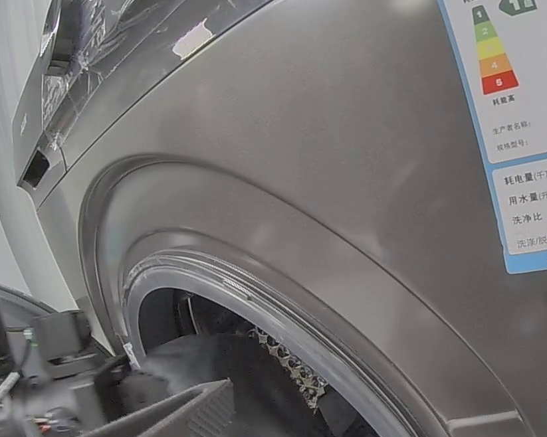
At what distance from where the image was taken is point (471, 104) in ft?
0.276

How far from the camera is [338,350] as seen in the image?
0.169m

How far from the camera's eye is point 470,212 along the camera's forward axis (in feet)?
0.315

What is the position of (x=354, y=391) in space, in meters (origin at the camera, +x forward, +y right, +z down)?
(0.169, 0.038, 0.092)

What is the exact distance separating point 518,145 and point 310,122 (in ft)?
0.234

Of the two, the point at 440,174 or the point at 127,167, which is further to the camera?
the point at 127,167

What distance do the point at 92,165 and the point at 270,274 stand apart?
0.164m

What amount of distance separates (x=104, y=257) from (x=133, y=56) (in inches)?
8.31

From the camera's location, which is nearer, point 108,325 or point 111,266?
point 111,266

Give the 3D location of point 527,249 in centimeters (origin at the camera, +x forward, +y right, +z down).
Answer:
(8.7, 7.7, 1.0)

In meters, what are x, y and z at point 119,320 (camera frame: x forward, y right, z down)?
(0.377, -0.173, 0.109)

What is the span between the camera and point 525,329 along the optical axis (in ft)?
0.315

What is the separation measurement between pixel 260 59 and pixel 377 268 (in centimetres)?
9.2

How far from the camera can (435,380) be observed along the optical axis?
13.7 cm

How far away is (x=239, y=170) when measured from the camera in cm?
15.6

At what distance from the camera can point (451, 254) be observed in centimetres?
10.5

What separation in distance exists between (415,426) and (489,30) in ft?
0.612

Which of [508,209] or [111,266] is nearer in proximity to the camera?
[508,209]

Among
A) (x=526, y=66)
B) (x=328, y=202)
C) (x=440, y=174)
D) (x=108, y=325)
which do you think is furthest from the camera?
(x=108, y=325)

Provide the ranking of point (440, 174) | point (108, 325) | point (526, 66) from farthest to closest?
point (108, 325) → point (440, 174) → point (526, 66)

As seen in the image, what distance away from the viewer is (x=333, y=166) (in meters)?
0.123

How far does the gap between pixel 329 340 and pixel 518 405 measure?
95 millimetres

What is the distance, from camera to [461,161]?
0.302 ft
